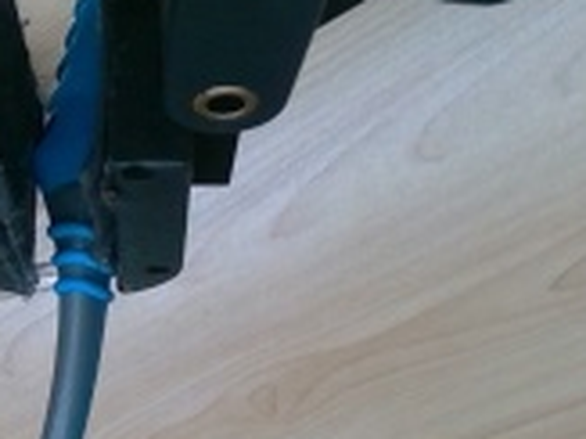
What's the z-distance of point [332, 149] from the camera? 24.8 cm.
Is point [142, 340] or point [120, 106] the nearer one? Point [120, 106].
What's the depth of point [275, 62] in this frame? 6.8 cm.
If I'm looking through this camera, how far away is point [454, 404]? 29.2 cm.
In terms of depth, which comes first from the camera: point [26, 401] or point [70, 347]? Point [70, 347].
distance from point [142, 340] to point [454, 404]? 11.5 cm.
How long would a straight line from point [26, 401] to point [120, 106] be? 24.0 cm.
